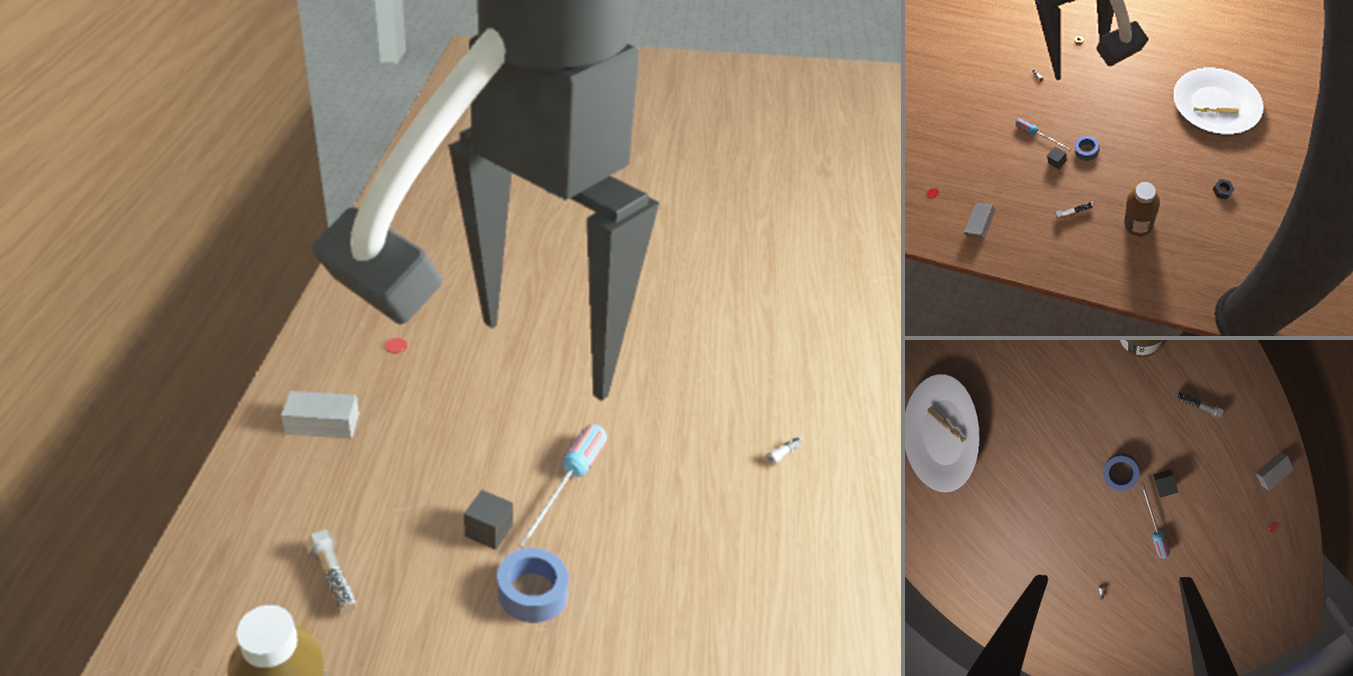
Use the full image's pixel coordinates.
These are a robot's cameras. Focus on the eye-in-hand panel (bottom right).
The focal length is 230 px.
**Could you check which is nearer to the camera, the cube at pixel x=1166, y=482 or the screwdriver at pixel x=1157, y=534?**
cube

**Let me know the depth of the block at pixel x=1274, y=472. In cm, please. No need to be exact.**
28

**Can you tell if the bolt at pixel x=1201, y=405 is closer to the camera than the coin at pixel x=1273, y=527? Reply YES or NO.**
YES

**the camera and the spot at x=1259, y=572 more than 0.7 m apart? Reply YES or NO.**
NO

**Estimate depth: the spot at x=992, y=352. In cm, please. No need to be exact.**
23

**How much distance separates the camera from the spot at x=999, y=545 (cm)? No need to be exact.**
37

